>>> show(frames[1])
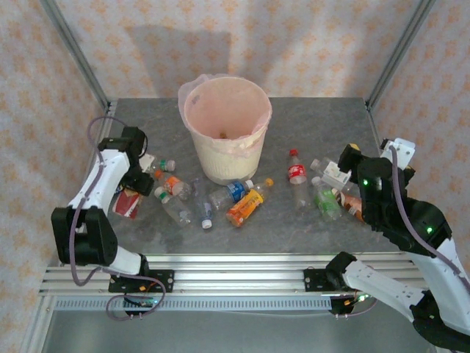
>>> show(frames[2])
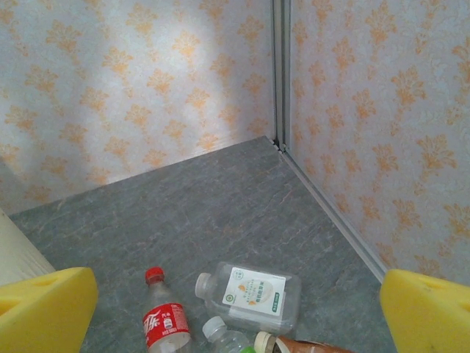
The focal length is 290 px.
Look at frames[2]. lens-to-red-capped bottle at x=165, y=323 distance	404 mm.
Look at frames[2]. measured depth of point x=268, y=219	596 mm.
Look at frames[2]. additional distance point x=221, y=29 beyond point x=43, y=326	526 mm.
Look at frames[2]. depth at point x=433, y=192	388 mm.
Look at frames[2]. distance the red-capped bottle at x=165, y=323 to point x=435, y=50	488 mm.
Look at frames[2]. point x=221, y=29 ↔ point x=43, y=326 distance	625 mm.
